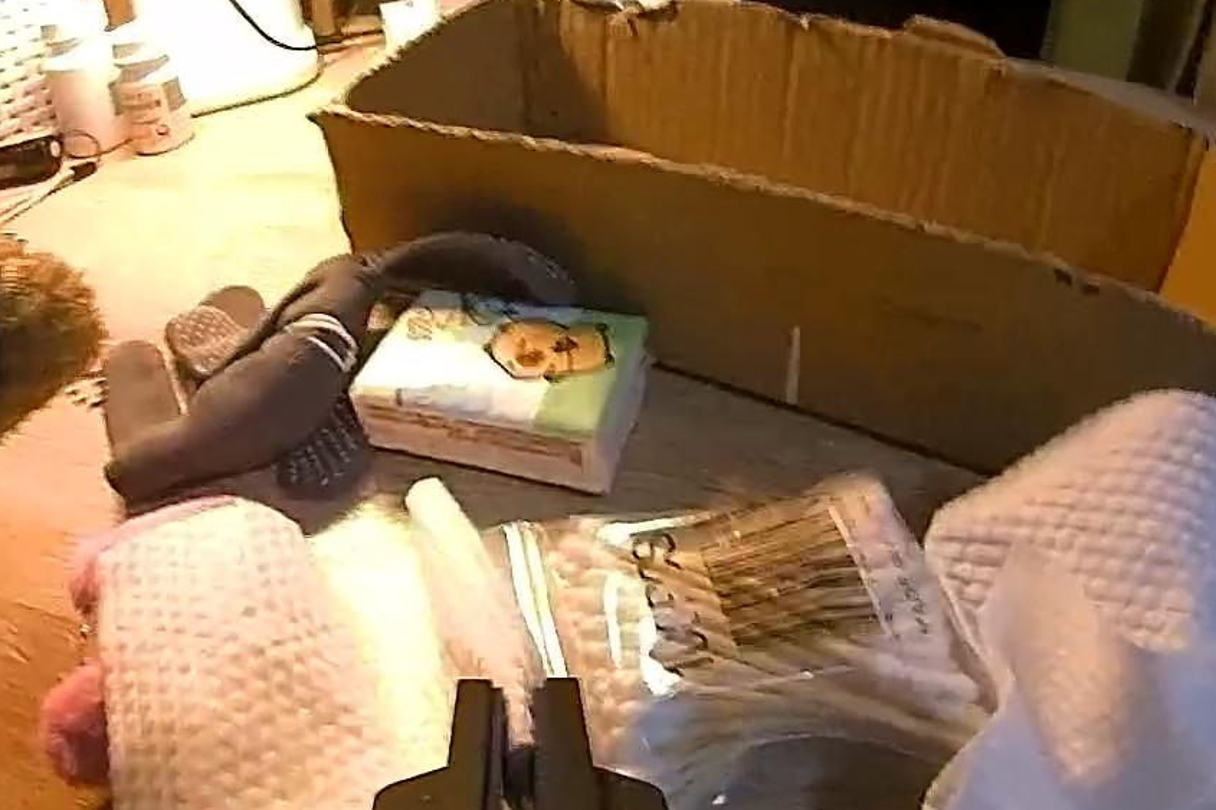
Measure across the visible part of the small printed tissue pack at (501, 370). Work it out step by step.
True span: about 4.3 cm
Opposite edges: (481, 466), (516, 304)
Apparent span = sqrt((516 - 481)^2 + (466 - 304)^2) = 166 px
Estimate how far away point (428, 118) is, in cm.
28.7
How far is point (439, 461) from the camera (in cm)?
22.5
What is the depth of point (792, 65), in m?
0.272
